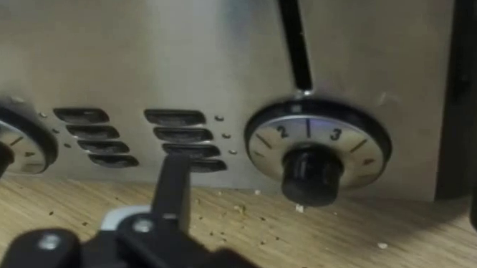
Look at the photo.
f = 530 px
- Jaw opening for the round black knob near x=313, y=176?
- 1.9 cm
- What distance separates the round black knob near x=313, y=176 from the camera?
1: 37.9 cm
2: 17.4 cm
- 2
